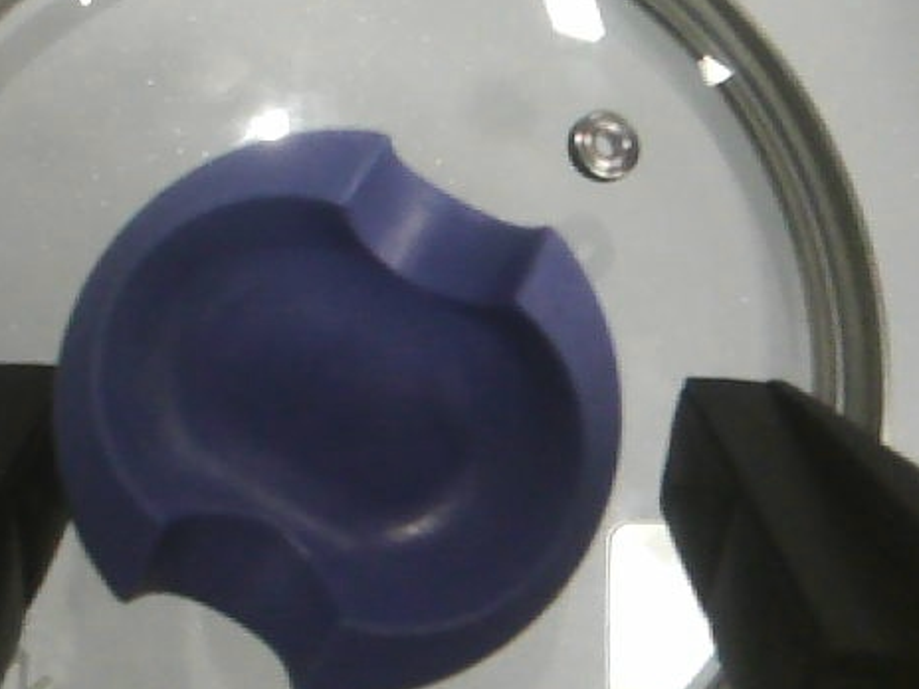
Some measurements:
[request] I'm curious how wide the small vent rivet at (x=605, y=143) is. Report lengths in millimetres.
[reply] about 11 mm
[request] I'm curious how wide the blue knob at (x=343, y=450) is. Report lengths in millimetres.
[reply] about 58 mm
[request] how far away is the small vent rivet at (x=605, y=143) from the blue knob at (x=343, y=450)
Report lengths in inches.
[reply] about 3.0 in
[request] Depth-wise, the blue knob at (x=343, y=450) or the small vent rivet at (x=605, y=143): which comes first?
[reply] the blue knob
